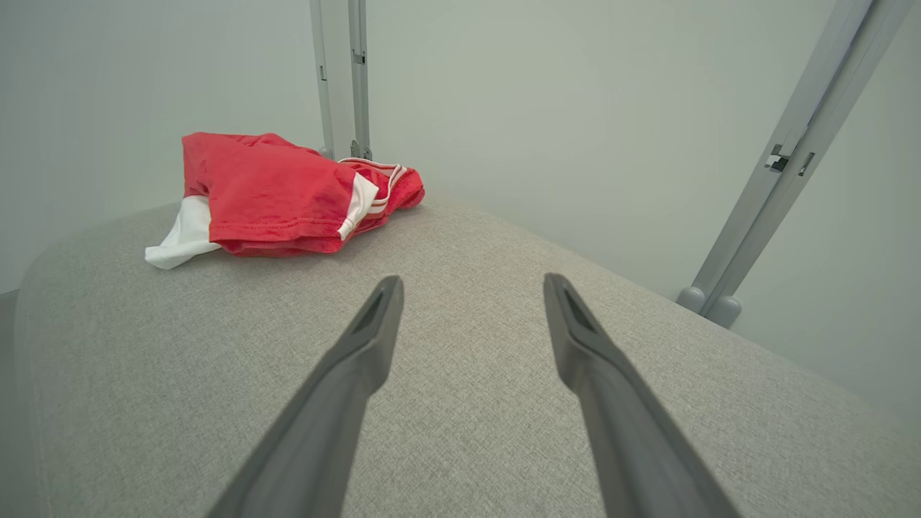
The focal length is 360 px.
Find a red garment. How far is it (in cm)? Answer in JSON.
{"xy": [283, 193], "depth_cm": 32.5}
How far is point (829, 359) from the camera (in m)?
0.530
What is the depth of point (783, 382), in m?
0.291
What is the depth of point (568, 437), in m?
0.218
